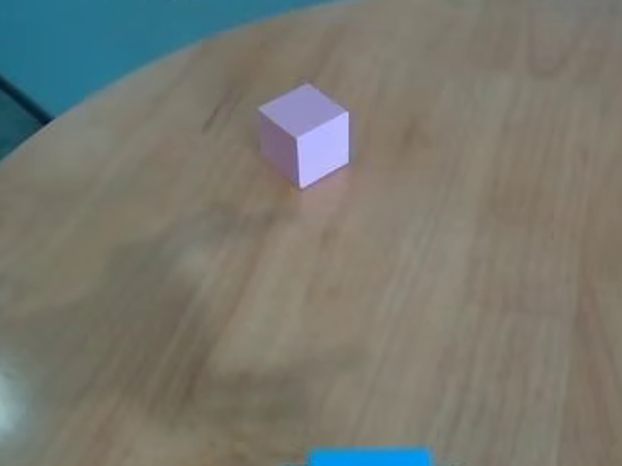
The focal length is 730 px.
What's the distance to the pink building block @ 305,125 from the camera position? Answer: Depth: 32.3 centimeters.
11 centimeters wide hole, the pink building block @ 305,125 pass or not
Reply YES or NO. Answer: YES
